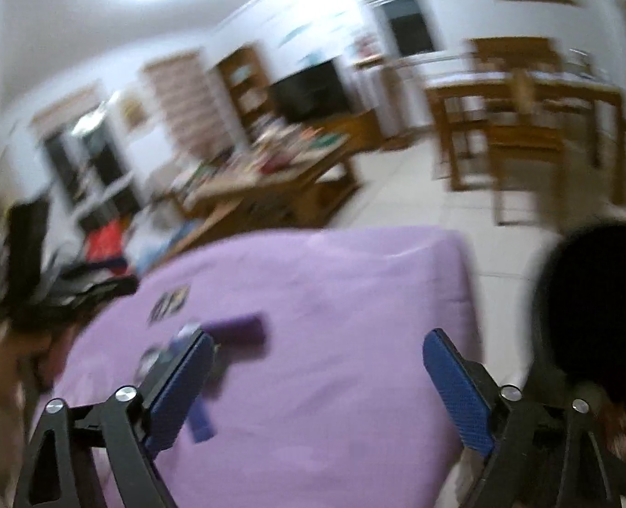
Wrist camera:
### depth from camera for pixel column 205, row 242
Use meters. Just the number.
1.105

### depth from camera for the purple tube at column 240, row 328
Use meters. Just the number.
0.292

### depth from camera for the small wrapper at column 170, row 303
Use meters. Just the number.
0.421

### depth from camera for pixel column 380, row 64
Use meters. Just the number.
2.663

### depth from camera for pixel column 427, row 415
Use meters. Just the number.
0.172

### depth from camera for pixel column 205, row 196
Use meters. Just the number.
2.382

